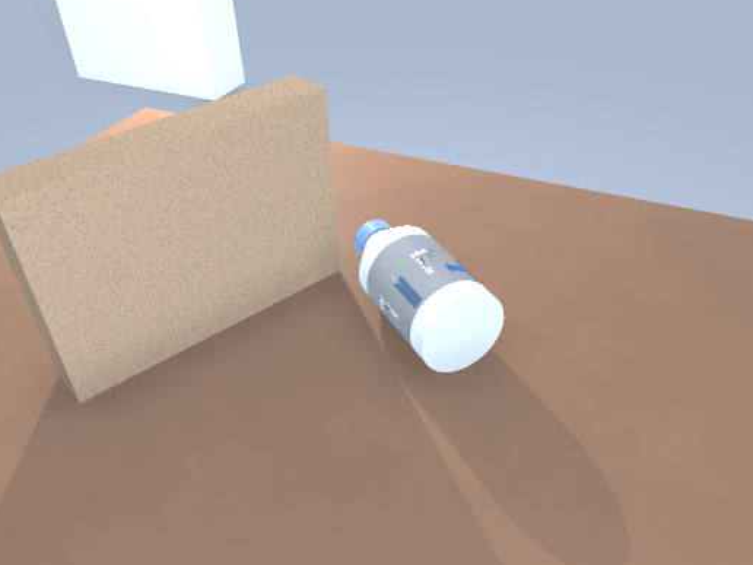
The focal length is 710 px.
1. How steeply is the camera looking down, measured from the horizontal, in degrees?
36
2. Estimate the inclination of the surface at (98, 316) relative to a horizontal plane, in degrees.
90
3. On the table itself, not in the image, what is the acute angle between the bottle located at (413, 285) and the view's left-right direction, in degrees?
63
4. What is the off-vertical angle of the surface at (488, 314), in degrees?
0
